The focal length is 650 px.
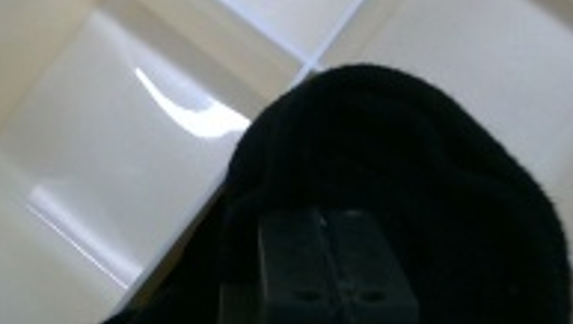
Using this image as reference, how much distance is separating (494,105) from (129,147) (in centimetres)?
8.7

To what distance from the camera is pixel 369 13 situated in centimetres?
13.0

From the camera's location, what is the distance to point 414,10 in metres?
0.158

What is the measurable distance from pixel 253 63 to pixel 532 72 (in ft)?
0.225

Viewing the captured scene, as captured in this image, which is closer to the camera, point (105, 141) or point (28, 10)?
point (28, 10)

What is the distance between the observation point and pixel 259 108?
154 mm

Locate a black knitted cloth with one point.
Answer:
(426,170)

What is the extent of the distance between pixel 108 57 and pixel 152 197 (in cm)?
3.5

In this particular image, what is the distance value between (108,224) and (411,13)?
88 millimetres

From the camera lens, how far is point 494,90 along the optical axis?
0.511 ft

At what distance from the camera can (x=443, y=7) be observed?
158 millimetres

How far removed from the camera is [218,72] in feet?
0.506

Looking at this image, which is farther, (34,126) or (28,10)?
(34,126)

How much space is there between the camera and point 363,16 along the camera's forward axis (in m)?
0.124

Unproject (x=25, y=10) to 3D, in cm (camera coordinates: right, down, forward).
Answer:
(-5.3, -3.1, 13.1)

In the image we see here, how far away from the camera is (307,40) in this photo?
0.157 meters

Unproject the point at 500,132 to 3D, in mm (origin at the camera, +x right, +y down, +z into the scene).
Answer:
(50, -7, 154)
